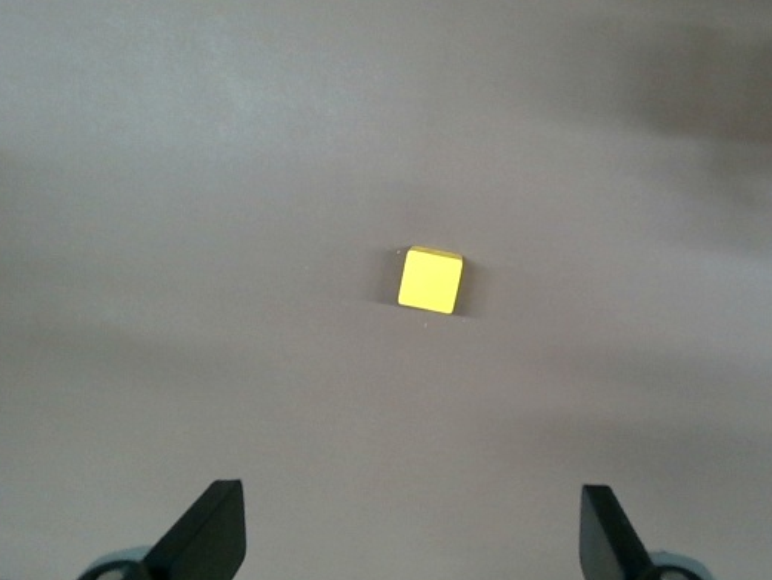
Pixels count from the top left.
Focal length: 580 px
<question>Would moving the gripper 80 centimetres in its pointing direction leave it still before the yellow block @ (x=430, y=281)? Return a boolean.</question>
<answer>false</answer>
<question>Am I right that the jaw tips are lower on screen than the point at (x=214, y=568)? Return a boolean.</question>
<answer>false</answer>
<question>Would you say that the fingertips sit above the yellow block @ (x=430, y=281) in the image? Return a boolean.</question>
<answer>false</answer>
